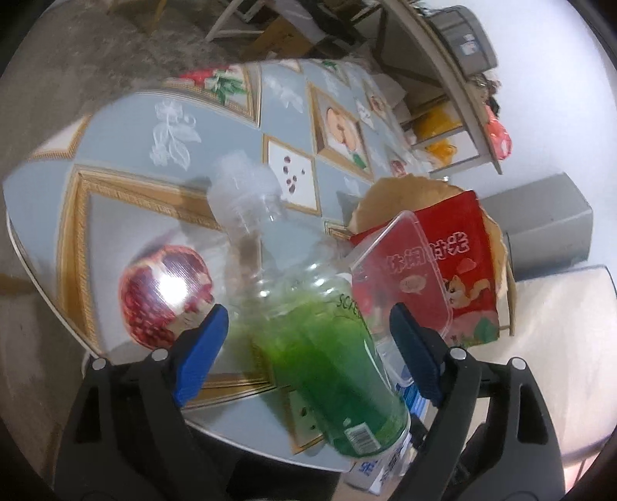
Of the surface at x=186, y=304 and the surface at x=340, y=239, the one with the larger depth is the surface at x=340, y=239.
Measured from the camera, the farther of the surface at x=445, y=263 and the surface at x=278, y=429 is the surface at x=445, y=263.
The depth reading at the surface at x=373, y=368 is 12.1 cm.
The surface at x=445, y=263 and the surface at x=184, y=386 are 24.6 cm apart.
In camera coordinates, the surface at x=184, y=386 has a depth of 6.3 cm.
